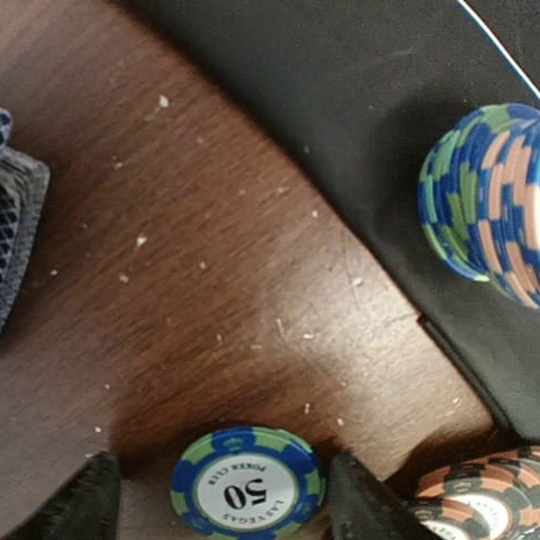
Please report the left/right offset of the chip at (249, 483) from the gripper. right: 0.6 centimeters
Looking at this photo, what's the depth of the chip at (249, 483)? 8.8 centimeters
